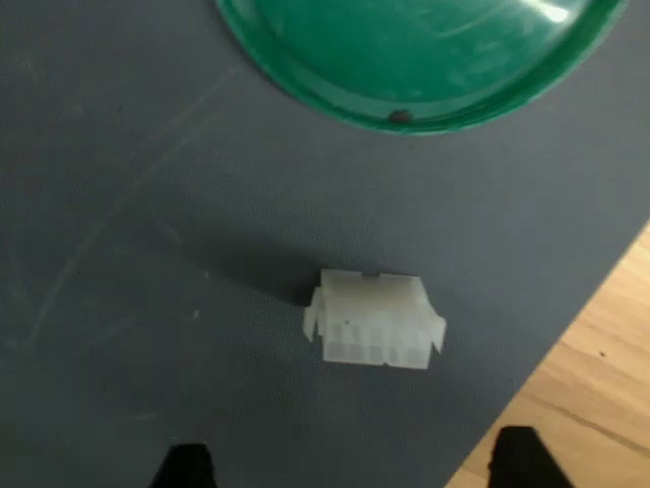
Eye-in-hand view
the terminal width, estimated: 3 cm
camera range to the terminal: 13 cm
